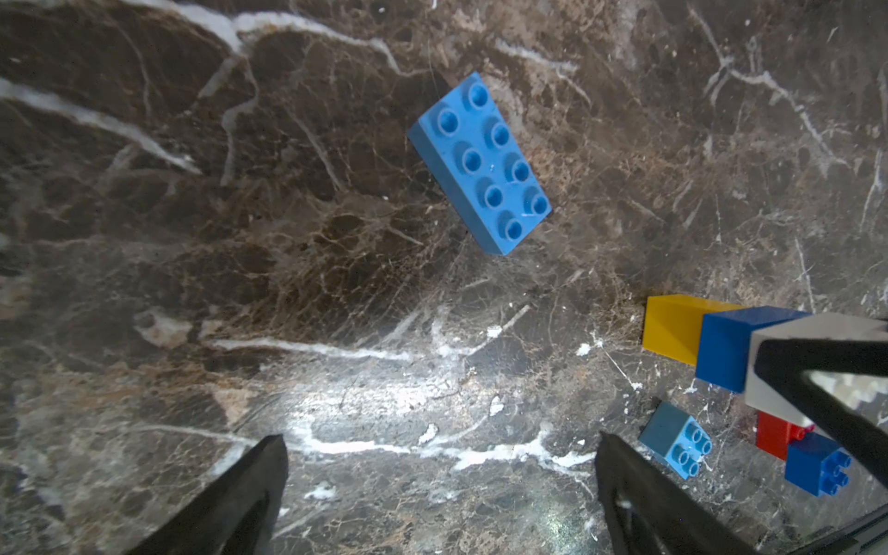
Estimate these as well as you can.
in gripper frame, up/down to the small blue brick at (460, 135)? 80 millimetres up
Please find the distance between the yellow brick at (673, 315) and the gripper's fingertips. 163 millimetres
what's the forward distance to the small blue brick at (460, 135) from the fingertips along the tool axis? 71 millimetres
